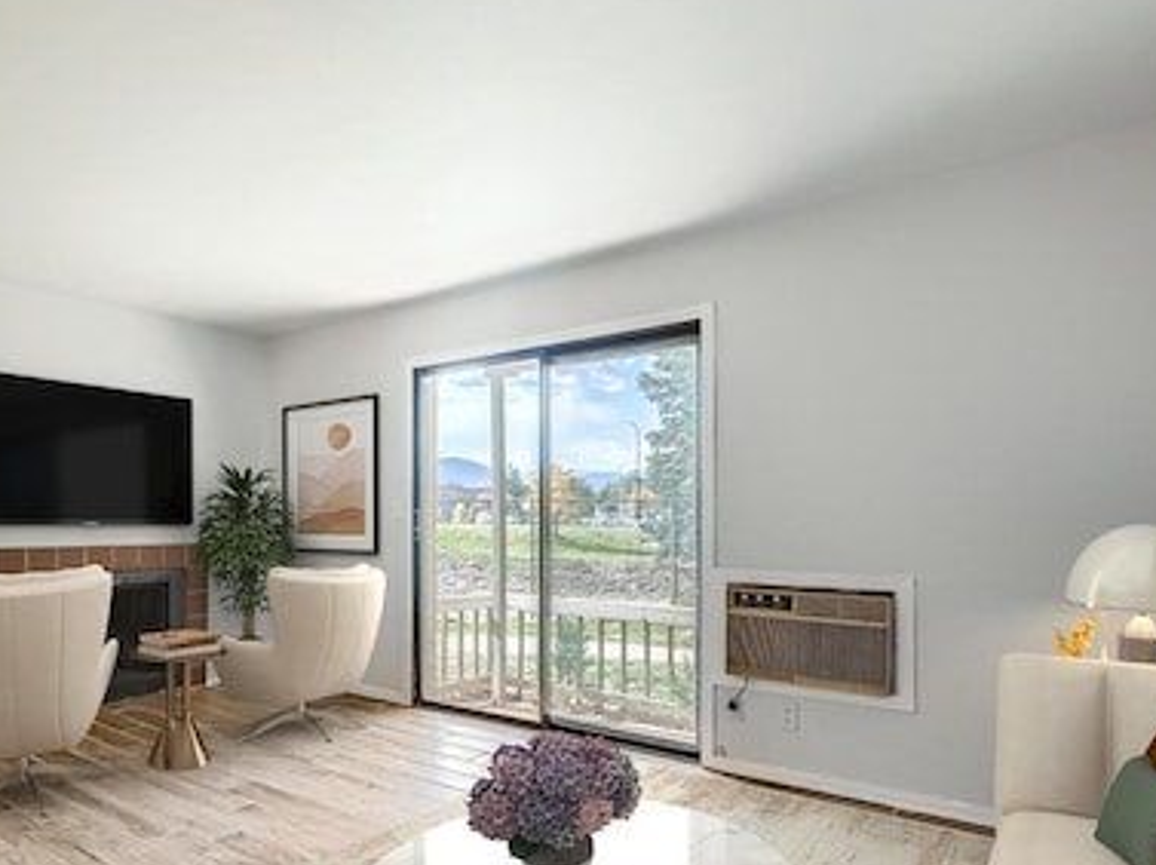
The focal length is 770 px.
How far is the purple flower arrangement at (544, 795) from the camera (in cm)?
166.6
